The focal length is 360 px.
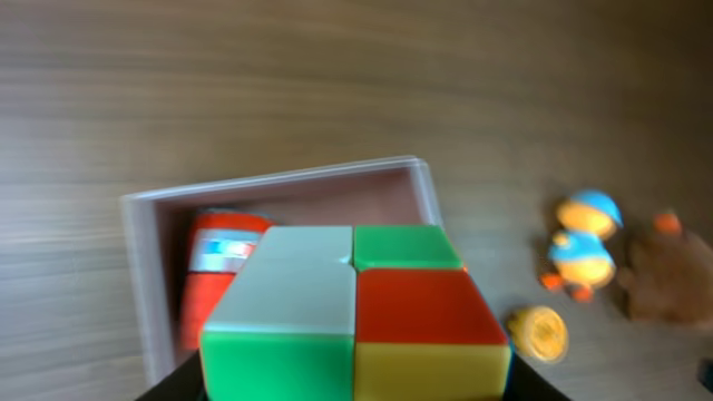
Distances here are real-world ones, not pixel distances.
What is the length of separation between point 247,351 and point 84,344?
0.915ft

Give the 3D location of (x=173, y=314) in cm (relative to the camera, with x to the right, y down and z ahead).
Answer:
(-11.7, 7.1, 22.7)

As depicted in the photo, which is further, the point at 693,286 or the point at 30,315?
the point at 693,286

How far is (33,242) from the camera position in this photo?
26.1 cm

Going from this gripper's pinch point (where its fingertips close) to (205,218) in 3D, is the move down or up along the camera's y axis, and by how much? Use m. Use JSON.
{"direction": "up", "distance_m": 0.022}

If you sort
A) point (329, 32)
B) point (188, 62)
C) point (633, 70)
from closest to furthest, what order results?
point (188, 62), point (329, 32), point (633, 70)

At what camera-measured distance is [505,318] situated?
376mm

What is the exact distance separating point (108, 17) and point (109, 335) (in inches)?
10.29

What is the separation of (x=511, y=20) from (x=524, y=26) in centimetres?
1.9

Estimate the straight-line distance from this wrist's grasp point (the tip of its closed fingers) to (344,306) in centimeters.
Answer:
2.9

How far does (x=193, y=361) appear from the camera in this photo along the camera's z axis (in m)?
0.065

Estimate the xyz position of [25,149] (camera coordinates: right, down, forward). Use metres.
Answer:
(-0.251, -0.039, 0.270)

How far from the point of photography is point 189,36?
32.4 cm

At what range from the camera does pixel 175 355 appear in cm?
22.1

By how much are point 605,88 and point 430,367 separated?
568 mm

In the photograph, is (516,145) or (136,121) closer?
(136,121)

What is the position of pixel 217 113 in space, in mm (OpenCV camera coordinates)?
(-124, -79, 320)

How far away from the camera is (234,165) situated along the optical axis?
0.317 meters

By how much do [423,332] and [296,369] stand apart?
2.3 cm

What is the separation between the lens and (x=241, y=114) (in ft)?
1.071

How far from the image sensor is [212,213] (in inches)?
10.24

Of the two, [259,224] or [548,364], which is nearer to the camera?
[259,224]

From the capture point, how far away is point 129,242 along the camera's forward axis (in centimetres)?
28.0

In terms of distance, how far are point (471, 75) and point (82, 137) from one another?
387 mm

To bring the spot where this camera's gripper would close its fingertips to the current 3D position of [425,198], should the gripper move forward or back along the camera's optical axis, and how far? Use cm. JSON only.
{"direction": "forward", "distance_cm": 19.0}

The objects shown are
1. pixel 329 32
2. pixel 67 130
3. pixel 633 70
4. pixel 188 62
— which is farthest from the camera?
pixel 633 70

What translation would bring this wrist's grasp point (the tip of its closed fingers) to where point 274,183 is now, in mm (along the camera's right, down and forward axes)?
(-55, -46, 148)
